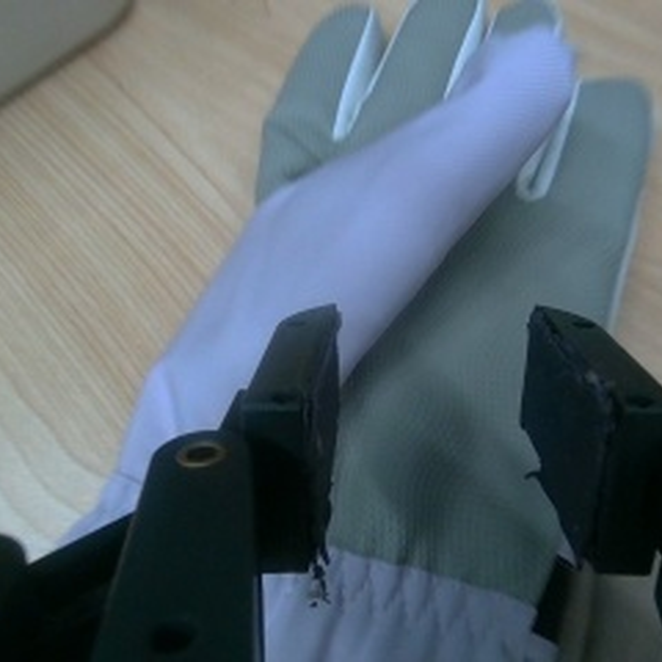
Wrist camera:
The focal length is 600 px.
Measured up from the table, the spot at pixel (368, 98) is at 0.021 m.
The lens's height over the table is 0.154 m.
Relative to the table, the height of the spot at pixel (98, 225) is 0.000 m.
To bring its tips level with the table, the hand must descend 0.049 m.
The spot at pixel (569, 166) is 0.016 m above the table.
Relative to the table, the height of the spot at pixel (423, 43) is 0.022 m.
